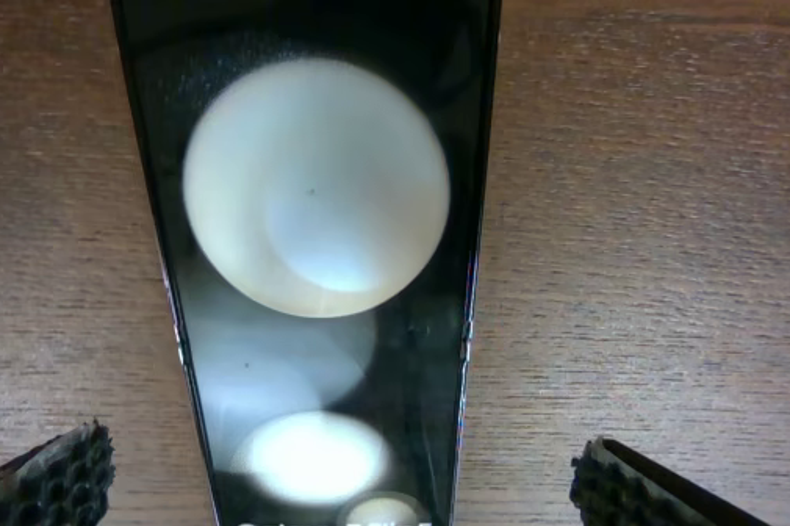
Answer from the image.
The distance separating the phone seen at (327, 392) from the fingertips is 4 centimetres.
